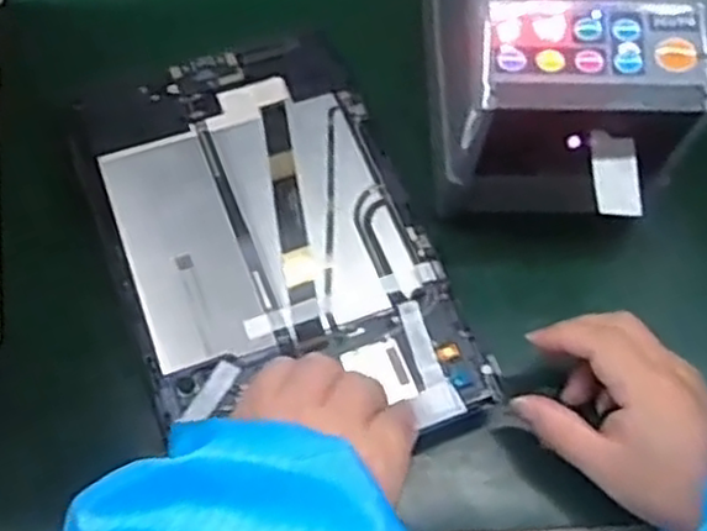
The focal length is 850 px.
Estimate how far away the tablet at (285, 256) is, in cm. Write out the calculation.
Edges: (295, 36), (425, 429)
True size ≈ 20.9 cm
Size in pixels = √((425 - 295)² + (429 - 36)²) = 414 px
Depth = focal length · true size / size in pixels = 850 · 20.9 / 414 = 42.9 cm
